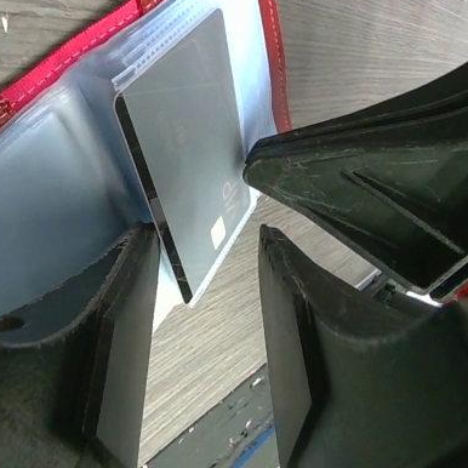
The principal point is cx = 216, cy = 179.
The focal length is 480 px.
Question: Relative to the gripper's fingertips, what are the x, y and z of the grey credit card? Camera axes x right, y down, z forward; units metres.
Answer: -0.008, -0.037, -0.012

